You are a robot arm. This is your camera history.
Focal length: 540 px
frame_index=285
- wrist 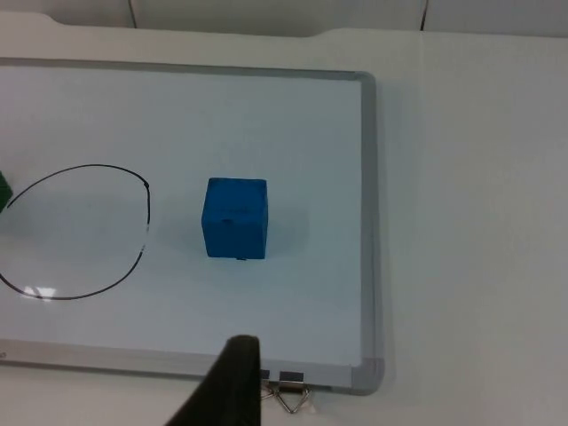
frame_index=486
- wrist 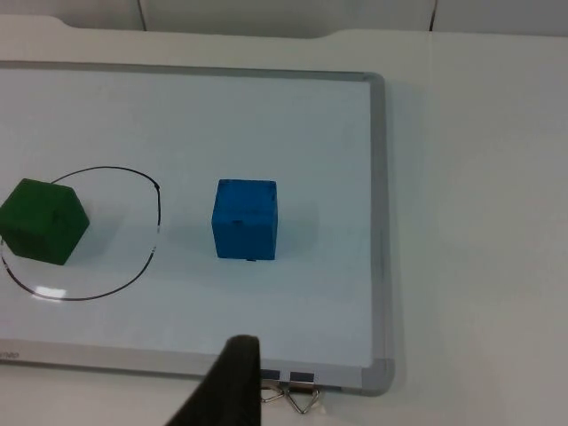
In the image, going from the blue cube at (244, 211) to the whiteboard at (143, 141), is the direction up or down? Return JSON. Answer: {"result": "up"}
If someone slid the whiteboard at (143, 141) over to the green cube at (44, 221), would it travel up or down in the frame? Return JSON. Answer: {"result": "down"}
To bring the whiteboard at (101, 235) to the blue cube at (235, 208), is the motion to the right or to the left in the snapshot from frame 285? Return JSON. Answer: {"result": "right"}
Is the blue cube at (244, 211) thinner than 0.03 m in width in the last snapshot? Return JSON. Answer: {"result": false}
